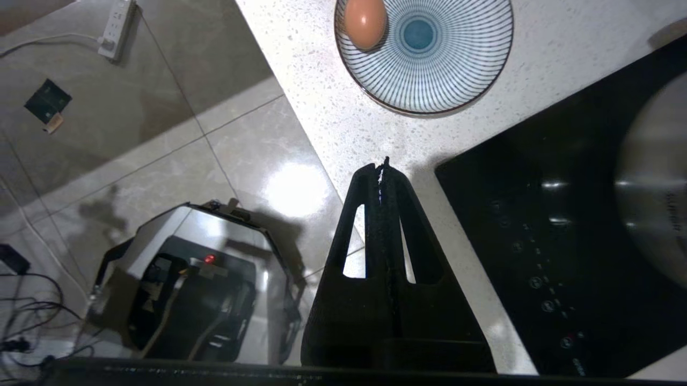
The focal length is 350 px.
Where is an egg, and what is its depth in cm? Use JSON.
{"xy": [365, 24], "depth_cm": 32.8}
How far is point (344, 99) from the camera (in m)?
0.375
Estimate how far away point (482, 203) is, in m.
0.375
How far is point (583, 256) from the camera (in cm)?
37.8
